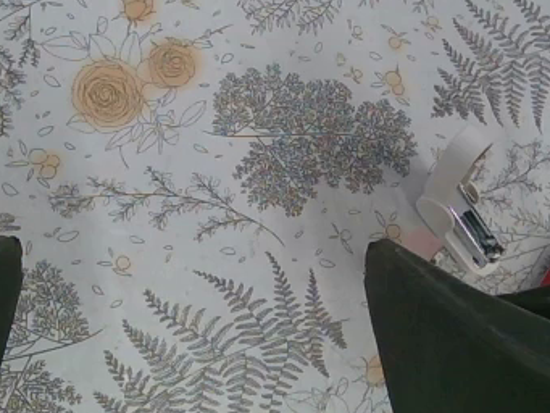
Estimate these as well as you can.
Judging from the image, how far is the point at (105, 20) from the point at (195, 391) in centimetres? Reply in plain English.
The real-world distance between the point at (105, 20) and the point at (195, 391) is approximately 20.9 cm.

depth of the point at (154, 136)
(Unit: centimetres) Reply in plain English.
In this image, the depth of the point at (154, 136) is roughly 34.3 cm.

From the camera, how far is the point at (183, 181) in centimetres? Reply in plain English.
From the look of it, the point at (183, 181) is 34.6 cm from the camera.

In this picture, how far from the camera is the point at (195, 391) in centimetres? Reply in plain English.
The photo places the point at (195, 391) at a depth of 33.7 cm.

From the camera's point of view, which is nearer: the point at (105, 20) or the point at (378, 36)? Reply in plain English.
Comparing the point at (105, 20) and the point at (378, 36), the smaller distance from the camera belongs to the point at (105, 20).

